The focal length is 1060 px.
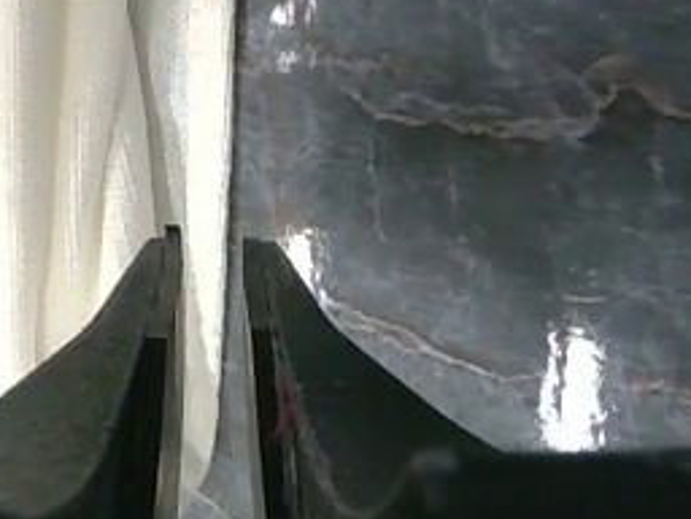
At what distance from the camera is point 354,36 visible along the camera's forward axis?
5.67 inches

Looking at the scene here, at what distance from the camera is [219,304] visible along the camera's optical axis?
0.620 feet

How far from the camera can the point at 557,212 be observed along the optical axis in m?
0.140

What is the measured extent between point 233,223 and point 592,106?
0.071m

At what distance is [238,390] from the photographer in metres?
0.203

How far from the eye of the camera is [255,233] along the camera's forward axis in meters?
0.178

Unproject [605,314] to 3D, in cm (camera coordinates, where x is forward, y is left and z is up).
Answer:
(14.4, -3.3, -0.7)

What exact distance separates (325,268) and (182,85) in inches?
1.46

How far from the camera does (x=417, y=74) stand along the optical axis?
141 millimetres

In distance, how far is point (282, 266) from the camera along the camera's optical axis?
13.3cm

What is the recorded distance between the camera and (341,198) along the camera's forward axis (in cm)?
16.1

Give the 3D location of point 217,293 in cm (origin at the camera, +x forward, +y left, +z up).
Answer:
(18.8, 2.3, -0.6)

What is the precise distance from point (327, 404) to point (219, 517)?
14.8cm

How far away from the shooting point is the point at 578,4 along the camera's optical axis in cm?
12.3

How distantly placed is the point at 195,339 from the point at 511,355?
0.064 m

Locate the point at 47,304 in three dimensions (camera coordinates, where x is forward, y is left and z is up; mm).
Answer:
(199, 57, -9)

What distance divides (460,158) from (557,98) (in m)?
0.018
